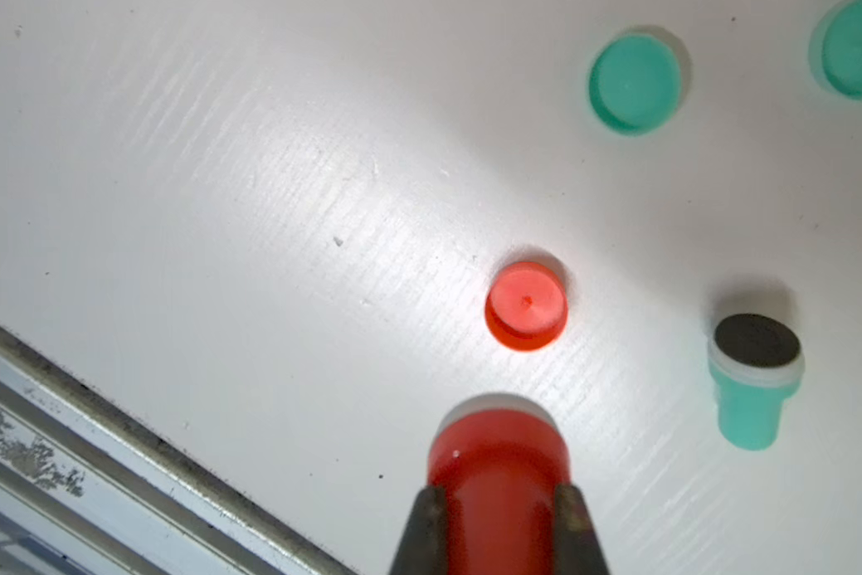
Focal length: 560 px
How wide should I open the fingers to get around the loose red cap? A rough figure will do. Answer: About 3 centimeters.
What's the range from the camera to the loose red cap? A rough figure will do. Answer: About 18 centimeters.
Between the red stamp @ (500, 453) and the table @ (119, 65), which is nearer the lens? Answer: The red stamp.
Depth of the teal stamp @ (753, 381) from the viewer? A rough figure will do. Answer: About 16 centimeters.
